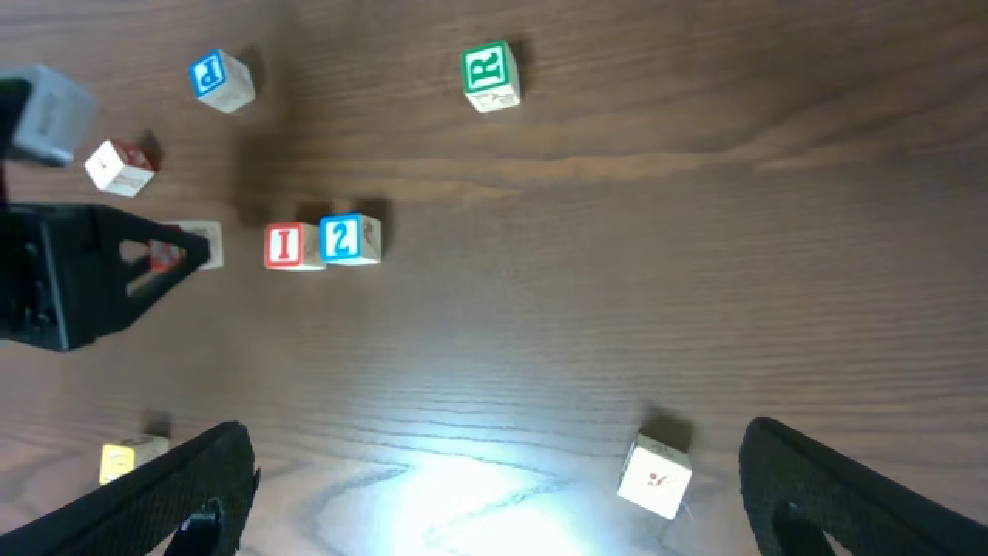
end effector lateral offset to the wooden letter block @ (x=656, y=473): right: 0.089 metres
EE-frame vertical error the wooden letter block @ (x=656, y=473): down: 0.136 metres
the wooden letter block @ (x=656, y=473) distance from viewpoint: 0.268 metres
